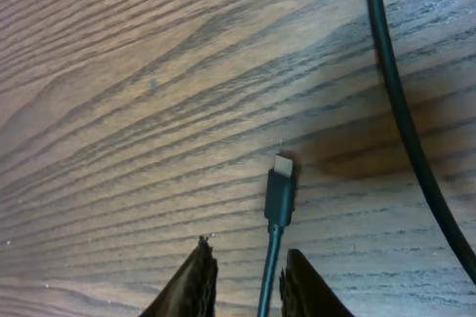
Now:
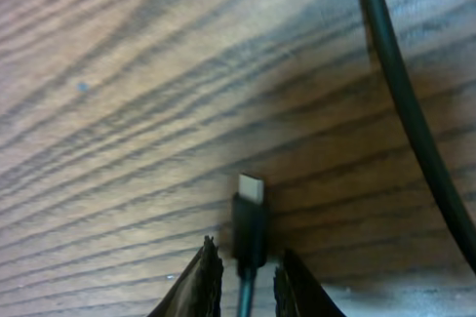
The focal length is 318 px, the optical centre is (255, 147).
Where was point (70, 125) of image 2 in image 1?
[141, 112]
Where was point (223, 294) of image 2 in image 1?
[255, 248]
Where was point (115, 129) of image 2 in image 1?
[177, 117]
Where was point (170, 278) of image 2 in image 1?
[213, 235]
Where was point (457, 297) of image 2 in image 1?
[435, 254]
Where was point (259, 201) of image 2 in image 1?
[289, 176]
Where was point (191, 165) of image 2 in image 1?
[237, 147]
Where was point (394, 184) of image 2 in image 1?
[391, 167]
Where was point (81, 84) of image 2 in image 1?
[153, 81]
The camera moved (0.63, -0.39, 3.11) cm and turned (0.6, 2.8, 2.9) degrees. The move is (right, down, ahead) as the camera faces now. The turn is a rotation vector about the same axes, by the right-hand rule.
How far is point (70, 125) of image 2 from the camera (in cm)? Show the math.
In image 1: (141, 112)
Lens distortion: small
With the camera's turn undone = (141, 112) rotated by (-0.6, -2.8, -2.9) degrees = (122, 121)
Shift in x = 122 - 70 = 52 px
Pixels from centre = 122 - 255 = -133 px
Depth = (focal length * move right - pixels from centre * move ahead) / shift = (318 * 0.63 - (-133) * 3.11) / 52 = (200.34 - (-413.63)) / 52 = 613.97 / 52 = 11.8 cm
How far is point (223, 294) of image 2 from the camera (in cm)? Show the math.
In image 1: (255, 248)
Lens distortion: small
With the camera's turn undone = (255, 248) rotated by (-0.6, -2.8, -2.9) degrees = (245, 252)
Shift in y = 252 - 294 = -42 px
Pixels from centre = 252 - 147 = 105 px
Depth = (focal length * move down - pixels from centre * move ahead) / shift = (318 * (-0.39) - 105 * 3.11) / (-42) = (-124.02 - 326.55) / (-42) = -450.57 / (-42) = 10.7 cm
